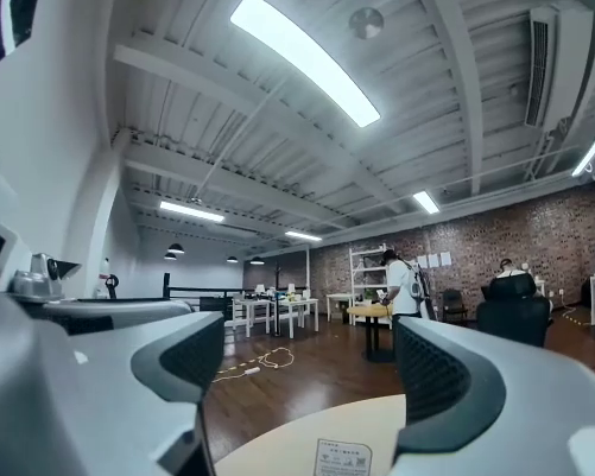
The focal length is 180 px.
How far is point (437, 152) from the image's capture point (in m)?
2.022

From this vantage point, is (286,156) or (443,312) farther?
(443,312)

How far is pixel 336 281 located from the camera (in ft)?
17.128

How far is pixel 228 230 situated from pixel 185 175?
3.369 meters

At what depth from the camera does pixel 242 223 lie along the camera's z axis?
4.776 meters

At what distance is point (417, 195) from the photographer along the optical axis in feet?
7.252

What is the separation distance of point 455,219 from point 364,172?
2540 mm

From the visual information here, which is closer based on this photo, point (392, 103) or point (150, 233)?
point (392, 103)

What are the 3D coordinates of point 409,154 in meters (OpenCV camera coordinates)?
(1.607, -1.199, 2.175)

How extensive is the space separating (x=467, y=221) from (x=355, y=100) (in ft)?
12.329

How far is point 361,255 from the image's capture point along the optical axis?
446.6cm

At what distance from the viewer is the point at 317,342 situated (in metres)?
3.023

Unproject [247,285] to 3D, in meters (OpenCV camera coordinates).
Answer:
(-1.765, 1.682, 6.184)

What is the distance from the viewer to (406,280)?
1.749m

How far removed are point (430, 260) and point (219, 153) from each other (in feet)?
14.865

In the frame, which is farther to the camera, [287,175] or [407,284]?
[287,175]

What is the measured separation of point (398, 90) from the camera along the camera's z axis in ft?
4.190
